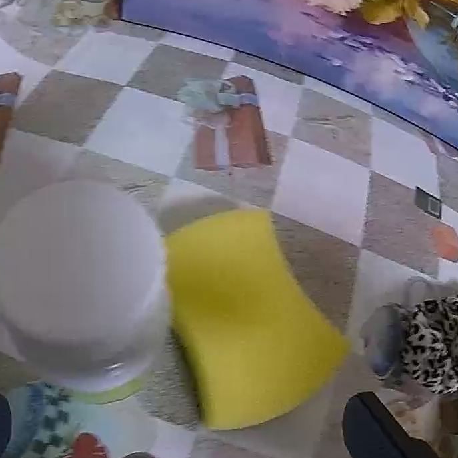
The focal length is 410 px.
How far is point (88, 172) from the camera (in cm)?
23.8
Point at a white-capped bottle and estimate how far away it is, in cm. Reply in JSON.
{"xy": [77, 283], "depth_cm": 10.3}
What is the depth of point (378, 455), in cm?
8.7
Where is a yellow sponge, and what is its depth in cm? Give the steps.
Position in the image: (243, 316)
Edge pixels: (209, 214), (287, 412)
Size in the image = √((287 - 209)² + (412 - 214)²) = 213 px
Physical size ≈ 10.0 cm
Depth = focal length × physical size / size in the image = 410 × 10.0 / 213 = 19.2 cm
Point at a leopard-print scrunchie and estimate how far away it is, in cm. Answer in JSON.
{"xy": [457, 343], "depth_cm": 18.0}
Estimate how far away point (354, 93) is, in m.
0.290
